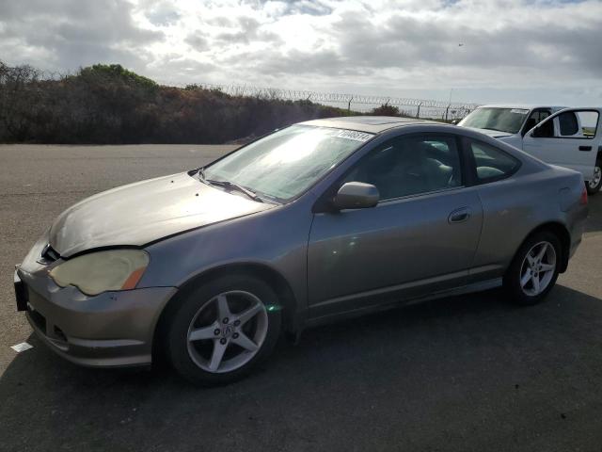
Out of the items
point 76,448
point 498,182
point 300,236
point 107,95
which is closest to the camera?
point 76,448

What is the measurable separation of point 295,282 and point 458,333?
5.01 ft

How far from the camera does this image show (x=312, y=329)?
395cm

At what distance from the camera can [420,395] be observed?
311 cm

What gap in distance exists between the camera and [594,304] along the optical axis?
4.68 meters

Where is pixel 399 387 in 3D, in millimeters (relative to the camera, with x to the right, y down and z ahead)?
(599, 984, 3182)

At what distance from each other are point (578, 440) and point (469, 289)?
4.95 ft

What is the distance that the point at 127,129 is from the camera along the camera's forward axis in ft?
72.4

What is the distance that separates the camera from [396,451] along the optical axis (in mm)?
2607

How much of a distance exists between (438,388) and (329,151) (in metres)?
1.74

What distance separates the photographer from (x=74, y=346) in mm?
2795

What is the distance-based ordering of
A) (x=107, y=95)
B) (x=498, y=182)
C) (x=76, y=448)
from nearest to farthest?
(x=76, y=448)
(x=498, y=182)
(x=107, y=95)

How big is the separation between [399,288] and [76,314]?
2.11 m

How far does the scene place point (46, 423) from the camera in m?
2.70

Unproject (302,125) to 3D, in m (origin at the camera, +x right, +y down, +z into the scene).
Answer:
(0.01, -0.85, 4.41)

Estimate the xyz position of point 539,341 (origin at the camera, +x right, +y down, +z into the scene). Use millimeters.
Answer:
(1786, 863, 3908)

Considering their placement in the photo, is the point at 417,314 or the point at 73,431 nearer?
the point at 73,431

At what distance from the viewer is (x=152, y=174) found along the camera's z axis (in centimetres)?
1095

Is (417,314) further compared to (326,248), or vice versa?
(417,314)

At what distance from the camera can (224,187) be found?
12.3ft

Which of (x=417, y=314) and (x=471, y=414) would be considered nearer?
(x=471, y=414)

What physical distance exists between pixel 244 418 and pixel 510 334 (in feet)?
7.40

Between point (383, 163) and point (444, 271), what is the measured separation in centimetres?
94
